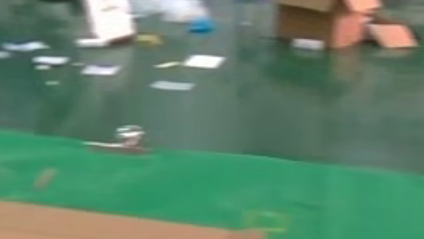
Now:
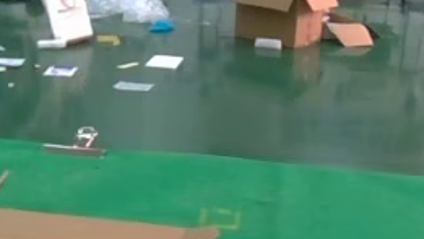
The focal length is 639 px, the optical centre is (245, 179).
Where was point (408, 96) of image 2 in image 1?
out of view
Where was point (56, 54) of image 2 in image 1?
[96, 53]
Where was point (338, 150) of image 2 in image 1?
[378, 153]
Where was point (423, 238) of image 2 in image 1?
out of view
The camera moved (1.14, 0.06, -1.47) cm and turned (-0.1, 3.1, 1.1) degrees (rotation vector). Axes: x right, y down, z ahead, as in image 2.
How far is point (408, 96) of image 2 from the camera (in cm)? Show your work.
Match in image 1: out of view, so can't triangulate
Depth by eye ≈ 339.9 cm
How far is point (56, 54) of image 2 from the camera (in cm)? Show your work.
Match in image 1: (96, 53)
Lens distortion: small
Corrected for the turn = (96, 53) rotated by (0.1, -3.1, -1.1) degrees = (57, 53)
Parallax in x = 57 − 56 = 1 px, too small to triangulate
Depth by eye ≈ 376.3 cm
